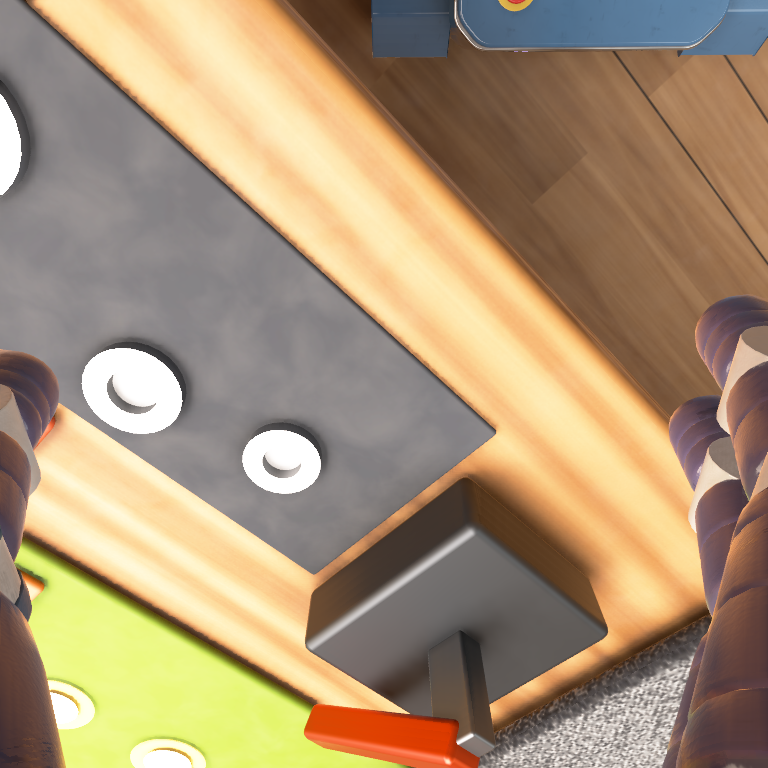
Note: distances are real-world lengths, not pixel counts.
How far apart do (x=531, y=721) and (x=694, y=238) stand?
89.3 centimetres

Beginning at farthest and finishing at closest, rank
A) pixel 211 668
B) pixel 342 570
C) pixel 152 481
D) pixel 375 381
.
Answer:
pixel 211 668 → pixel 342 570 → pixel 152 481 → pixel 375 381

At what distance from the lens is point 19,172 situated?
0.336 metres

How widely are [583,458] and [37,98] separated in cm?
41.5

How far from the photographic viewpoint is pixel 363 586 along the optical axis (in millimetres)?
452

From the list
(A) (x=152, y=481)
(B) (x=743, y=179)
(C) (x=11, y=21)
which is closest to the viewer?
(C) (x=11, y=21)

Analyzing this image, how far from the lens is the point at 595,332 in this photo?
1181 mm

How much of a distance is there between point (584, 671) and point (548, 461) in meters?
0.252

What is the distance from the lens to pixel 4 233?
1.183 feet

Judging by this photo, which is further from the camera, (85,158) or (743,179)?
(743,179)

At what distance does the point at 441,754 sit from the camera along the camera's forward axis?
382mm

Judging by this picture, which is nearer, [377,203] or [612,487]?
[377,203]

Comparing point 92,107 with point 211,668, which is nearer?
point 92,107

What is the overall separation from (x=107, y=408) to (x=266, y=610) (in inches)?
9.18

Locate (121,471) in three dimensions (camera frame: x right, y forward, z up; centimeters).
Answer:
(-19.9, 45.3, -6.6)

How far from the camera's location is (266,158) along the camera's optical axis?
34.5 cm

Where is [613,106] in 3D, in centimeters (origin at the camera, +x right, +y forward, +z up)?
(37.8, 98.6, 45.7)

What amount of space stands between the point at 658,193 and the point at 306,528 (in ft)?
2.995

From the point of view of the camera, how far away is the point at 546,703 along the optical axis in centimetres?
57.2

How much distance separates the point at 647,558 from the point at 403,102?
80.1 cm

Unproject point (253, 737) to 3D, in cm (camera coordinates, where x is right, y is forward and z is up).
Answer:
(-12.9, 59.3, -35.0)

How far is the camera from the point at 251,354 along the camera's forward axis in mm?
399

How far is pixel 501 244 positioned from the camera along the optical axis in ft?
1.250
